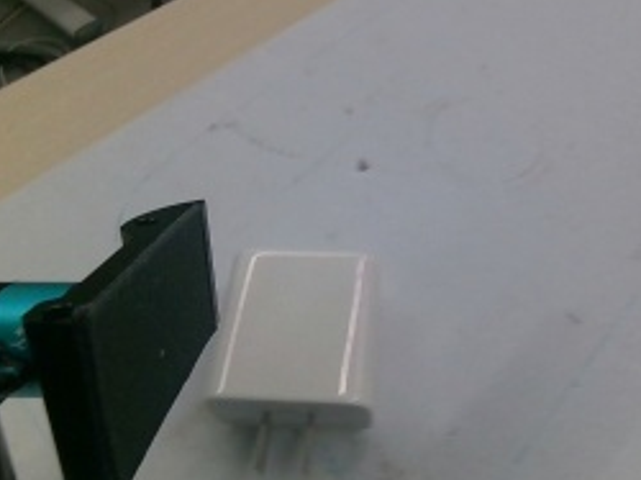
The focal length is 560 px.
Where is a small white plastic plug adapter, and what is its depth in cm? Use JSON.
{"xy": [298, 337], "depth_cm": 15.7}
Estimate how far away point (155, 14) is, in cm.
31.2
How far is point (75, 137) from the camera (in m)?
0.25
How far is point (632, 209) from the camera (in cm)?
22.0
